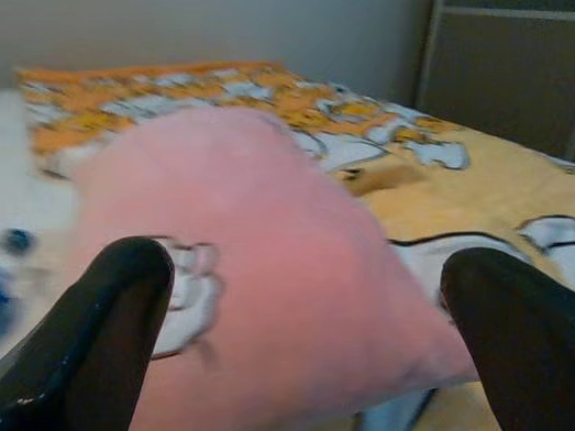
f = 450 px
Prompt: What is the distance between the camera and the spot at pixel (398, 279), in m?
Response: The camera is 0.282 meters from the spot at pixel (398, 279).

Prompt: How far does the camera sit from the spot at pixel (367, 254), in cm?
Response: Maybe 27.8 centimeters.

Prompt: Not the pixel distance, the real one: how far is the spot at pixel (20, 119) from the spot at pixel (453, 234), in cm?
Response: roughly 89.9 centimeters

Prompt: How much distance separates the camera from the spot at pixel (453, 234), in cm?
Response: Looks like 40.2 centimeters.

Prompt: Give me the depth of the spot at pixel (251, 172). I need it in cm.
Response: Roughly 33.6 centimeters from the viewpoint.

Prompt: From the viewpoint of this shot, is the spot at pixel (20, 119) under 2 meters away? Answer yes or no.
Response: Yes.

